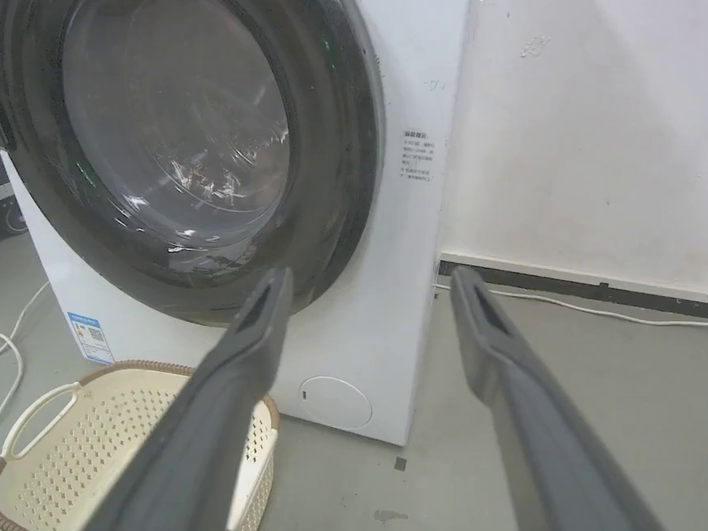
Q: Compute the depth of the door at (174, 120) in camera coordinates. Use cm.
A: Roughly 48.2 cm from the viewpoint.
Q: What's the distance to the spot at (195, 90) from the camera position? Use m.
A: I'd say 0.454 m.
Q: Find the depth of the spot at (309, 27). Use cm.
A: The depth is 30.6 cm.
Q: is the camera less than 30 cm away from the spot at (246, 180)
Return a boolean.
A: False
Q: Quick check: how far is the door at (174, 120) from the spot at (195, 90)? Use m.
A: Looks like 0.053 m.
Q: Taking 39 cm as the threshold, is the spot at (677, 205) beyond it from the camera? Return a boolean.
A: True
